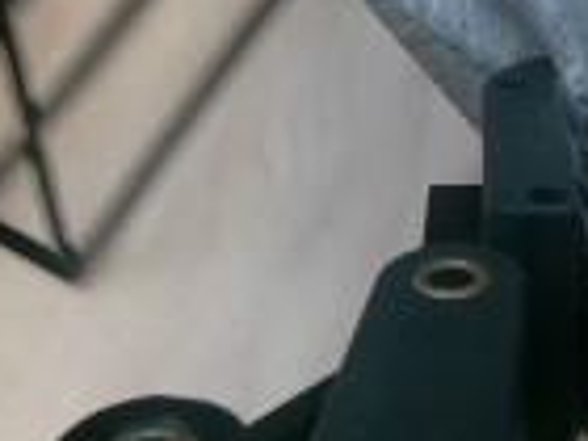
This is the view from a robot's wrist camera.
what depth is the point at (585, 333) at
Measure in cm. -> 8.7 centimetres.
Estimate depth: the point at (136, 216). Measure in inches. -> 8.8 inches.
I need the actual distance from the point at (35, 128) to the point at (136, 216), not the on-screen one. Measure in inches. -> 1.4 inches.
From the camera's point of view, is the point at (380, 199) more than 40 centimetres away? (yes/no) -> No.
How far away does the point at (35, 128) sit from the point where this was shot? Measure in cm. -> 23.6 centimetres.
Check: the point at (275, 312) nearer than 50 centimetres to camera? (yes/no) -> Yes.
